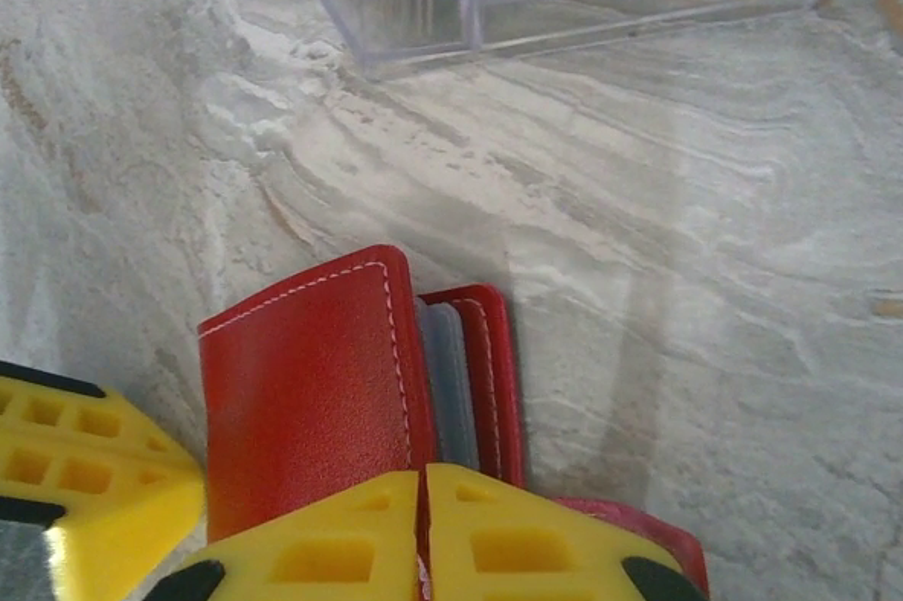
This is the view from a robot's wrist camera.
Getting the fingertips onto the red card holder at <314, 376> requires moving 1 inch to the left, 0 inches up and 1 inch forward.
